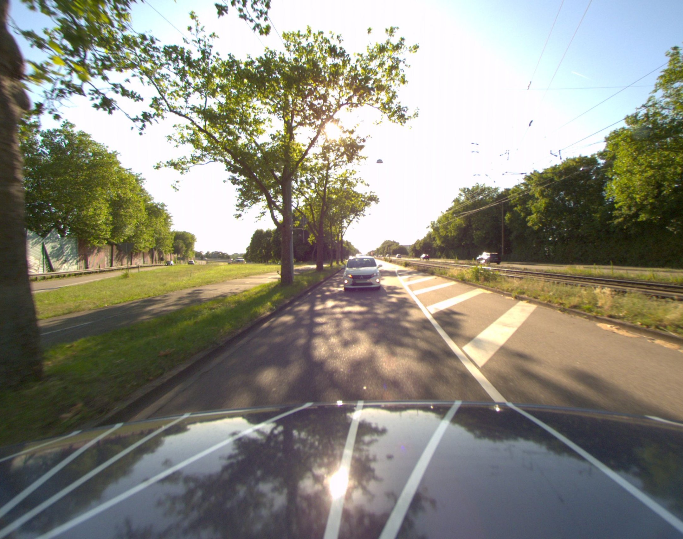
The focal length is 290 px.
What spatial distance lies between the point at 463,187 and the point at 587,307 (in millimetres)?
69589

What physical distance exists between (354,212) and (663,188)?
111ft

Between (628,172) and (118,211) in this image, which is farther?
(118,211)

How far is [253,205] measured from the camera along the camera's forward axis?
934 inches

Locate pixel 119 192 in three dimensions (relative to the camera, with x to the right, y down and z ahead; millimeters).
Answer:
(-29252, -10392, 40233)

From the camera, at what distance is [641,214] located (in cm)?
2435

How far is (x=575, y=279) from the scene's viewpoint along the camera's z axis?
49.9 feet

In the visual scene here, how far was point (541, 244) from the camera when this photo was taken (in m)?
42.1

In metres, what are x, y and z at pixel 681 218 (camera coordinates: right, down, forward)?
(28.58, -4.21, 22.01)

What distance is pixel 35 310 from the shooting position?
1181cm

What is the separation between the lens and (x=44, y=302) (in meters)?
14.3

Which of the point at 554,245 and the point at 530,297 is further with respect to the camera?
the point at 554,245

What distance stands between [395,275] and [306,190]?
899 cm

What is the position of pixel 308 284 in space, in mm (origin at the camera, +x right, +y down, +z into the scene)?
(-1547, 706, 14252)

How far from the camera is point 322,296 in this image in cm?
1216

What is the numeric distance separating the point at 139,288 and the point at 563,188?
46.0 meters

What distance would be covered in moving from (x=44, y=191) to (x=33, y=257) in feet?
30.5

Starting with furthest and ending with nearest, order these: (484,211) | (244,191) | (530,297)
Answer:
1. (484,211)
2. (244,191)
3. (530,297)

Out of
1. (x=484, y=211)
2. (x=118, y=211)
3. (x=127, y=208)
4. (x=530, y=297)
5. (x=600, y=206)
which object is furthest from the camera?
(x=484, y=211)

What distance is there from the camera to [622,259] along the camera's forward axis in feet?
95.4

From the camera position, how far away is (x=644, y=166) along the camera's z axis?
67.3 ft

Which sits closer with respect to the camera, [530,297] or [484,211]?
[530,297]

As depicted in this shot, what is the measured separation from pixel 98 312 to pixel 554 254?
48583 mm
